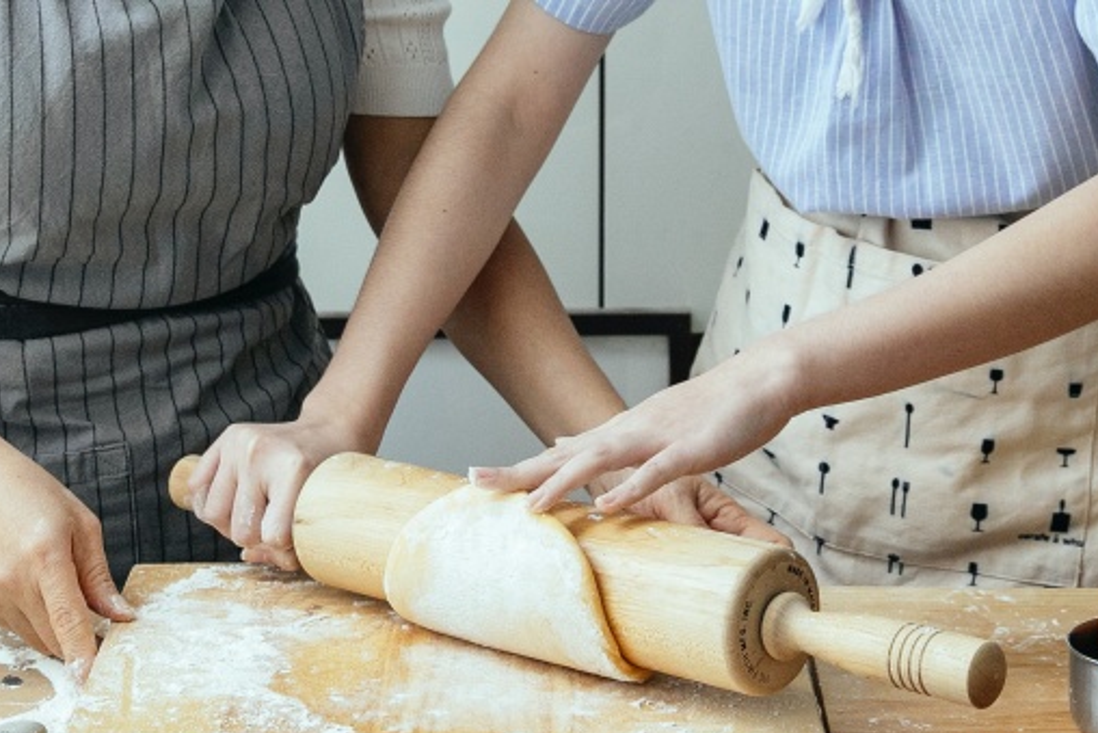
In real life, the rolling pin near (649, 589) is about 0.4 metres long.
